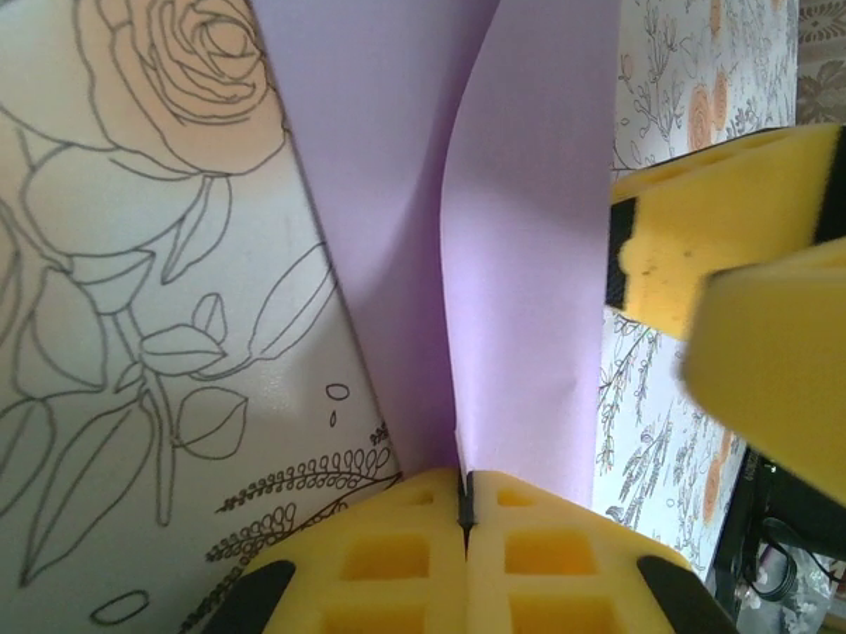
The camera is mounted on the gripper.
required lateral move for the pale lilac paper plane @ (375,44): Left.
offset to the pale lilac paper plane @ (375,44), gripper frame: Left 1.3 cm, up 7.0 cm and forward 1.6 cm.
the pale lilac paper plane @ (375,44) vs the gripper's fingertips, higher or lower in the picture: Higher.
